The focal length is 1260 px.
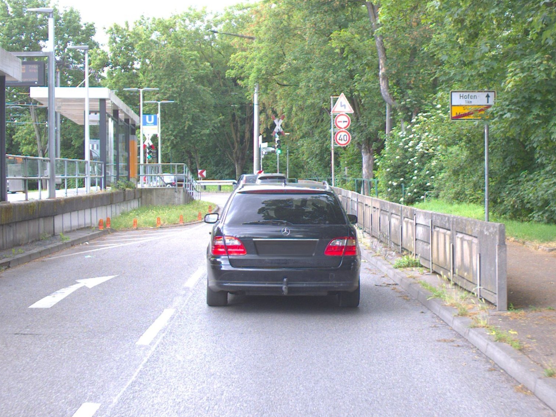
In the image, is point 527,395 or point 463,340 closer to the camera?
point 527,395

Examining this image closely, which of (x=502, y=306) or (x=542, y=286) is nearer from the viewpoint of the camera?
(x=502, y=306)

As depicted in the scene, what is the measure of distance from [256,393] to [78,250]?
17045mm

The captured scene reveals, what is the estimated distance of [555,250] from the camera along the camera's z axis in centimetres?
2190

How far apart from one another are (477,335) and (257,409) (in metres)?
4.14

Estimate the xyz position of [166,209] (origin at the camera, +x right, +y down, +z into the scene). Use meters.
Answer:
(-3.95, 0.01, 44.75)

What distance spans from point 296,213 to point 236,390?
4.47 metres

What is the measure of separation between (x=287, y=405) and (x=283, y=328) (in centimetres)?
432

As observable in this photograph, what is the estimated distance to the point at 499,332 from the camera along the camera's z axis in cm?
1169

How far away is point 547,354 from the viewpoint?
33.5 ft

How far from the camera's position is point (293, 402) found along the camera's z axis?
344 inches

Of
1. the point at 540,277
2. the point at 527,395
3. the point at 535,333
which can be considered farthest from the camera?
the point at 540,277

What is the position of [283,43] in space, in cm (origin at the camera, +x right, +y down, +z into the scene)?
(27, -796, 6076)

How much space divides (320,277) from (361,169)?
53.1 metres

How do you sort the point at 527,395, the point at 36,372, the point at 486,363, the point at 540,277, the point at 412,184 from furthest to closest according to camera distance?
the point at 412,184
the point at 540,277
the point at 486,363
the point at 36,372
the point at 527,395

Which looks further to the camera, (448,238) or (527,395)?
(448,238)

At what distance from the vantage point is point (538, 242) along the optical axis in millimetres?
23645

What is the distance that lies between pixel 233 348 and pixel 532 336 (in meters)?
2.73

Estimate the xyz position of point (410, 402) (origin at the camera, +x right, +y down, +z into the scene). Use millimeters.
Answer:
(936, 1359, 8860)

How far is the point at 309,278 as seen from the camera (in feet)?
43.3

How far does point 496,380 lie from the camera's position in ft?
31.8

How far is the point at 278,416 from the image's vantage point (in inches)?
322

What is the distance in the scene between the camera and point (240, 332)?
12.6 metres
